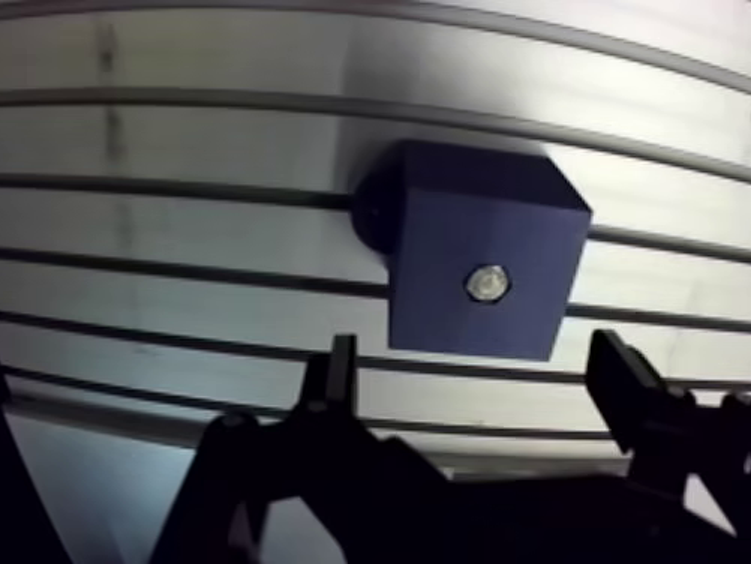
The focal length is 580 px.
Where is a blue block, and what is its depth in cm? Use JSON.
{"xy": [469, 225], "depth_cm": 22.0}
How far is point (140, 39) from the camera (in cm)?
24.7
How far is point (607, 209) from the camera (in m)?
0.287
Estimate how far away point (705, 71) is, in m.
0.251
